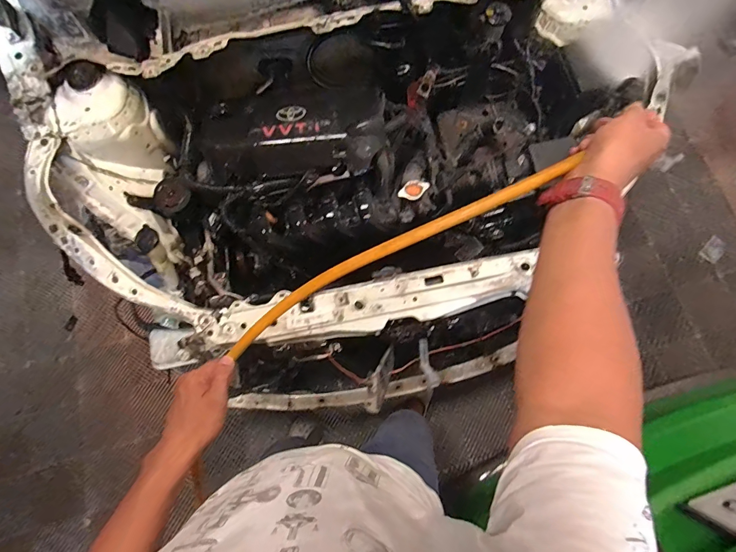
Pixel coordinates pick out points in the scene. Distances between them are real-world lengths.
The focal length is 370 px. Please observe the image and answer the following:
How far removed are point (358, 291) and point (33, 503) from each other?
155.6 cm

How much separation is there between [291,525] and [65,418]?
160.6cm

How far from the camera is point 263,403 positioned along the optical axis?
3.150 feet

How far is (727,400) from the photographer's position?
943 millimetres

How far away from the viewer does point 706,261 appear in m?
1.47

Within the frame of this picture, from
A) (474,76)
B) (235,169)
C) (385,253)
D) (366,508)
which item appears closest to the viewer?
(366,508)

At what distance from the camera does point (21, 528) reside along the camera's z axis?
4.413 feet

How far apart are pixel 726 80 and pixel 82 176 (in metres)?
2.67

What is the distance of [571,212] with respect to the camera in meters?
0.37

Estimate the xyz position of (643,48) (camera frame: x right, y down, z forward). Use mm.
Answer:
(576, -475, 778)

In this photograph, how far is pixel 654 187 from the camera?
68.19 inches

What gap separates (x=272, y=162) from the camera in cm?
85.6

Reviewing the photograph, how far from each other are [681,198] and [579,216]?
1.80m

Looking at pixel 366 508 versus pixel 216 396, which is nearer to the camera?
pixel 366 508

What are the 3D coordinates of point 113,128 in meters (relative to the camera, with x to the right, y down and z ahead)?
(-0.568, -0.328, 0.826)

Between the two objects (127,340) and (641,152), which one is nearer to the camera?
(641,152)

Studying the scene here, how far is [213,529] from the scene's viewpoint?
1.045 feet

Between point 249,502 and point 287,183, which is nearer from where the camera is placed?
point 249,502

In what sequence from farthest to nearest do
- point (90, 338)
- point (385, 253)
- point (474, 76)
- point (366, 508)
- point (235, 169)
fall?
point (90, 338) > point (474, 76) > point (235, 169) > point (385, 253) > point (366, 508)

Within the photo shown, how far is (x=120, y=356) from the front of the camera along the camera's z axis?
1.49 metres

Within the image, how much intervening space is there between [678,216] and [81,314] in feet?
8.54

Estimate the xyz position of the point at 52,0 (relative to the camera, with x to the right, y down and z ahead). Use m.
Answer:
(-0.676, -0.588, 0.792)

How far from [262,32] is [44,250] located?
155.8 cm
